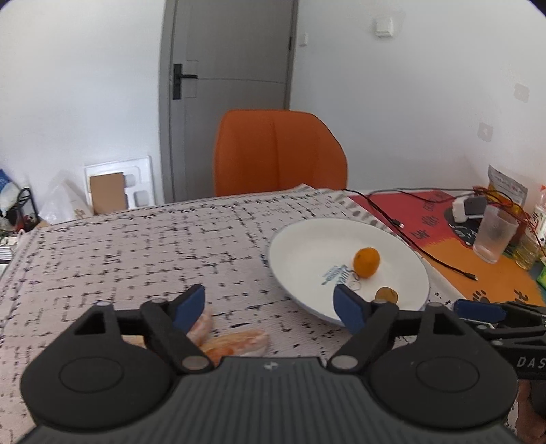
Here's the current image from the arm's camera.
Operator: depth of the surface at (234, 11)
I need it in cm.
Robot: I'd say 116.4 cm.
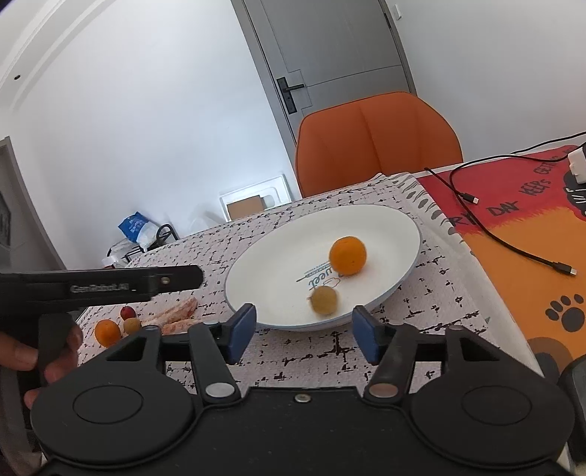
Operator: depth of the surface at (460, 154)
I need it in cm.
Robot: I'd say 64.6 cm.
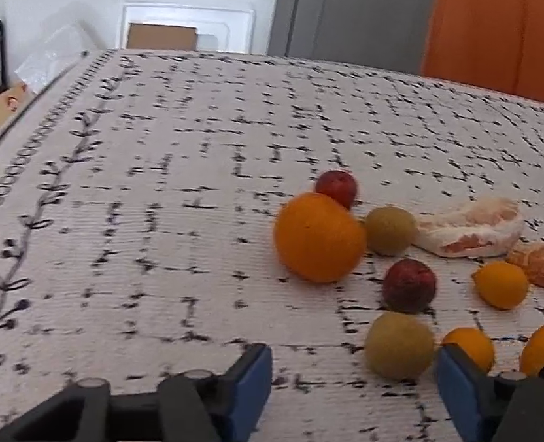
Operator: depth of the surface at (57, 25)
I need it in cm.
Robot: I'd say 154.1 cm.
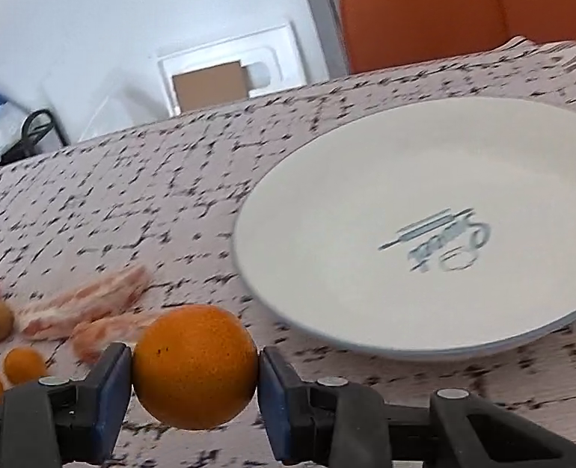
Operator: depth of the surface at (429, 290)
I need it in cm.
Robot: I'd say 25.1 cm.
